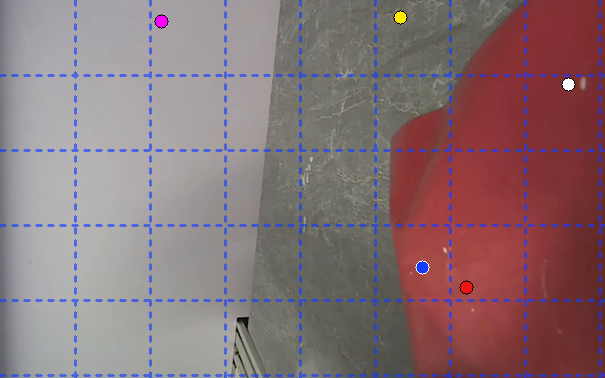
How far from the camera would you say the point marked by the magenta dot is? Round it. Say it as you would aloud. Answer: Fifty-four centimetres
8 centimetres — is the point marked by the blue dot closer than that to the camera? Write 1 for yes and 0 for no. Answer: 0
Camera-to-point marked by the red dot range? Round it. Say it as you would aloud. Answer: Fourteen centimetres
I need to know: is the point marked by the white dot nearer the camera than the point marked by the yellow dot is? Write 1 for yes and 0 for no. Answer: 1
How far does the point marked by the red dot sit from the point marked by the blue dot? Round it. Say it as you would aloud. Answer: Two centimetres
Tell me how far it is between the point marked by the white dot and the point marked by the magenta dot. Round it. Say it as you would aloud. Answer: Fifty-four centimetres
